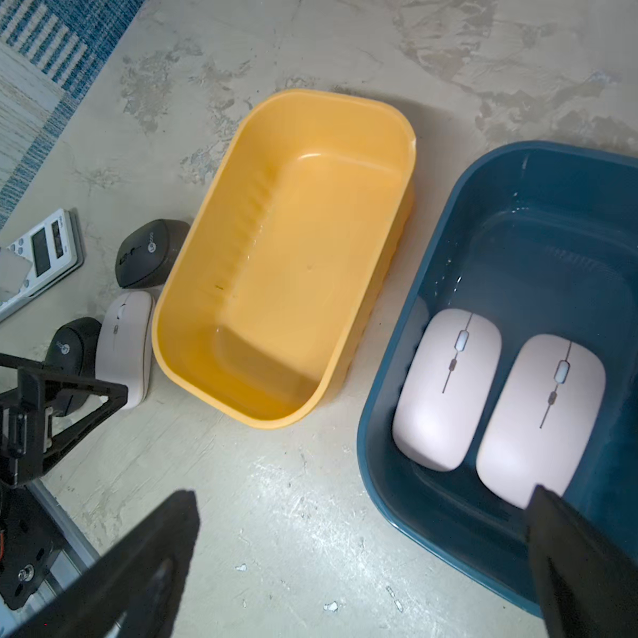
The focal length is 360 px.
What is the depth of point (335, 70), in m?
0.386
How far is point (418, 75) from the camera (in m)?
0.354
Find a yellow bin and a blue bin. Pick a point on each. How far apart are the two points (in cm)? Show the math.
Yellow bin: at (297, 248), depth: about 34.3 cm
Blue bin: at (573, 220), depth: about 27.8 cm
Difference across the image: about 22.5 cm
Depth difference = 34.3 - 27.8 = 6.5 cm
Total distance = sqrt(difference across the image^2 + depth difference^2) = sqrt(22.5^2 + 6.5^2) = 23.4 cm
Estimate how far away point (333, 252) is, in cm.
33.3
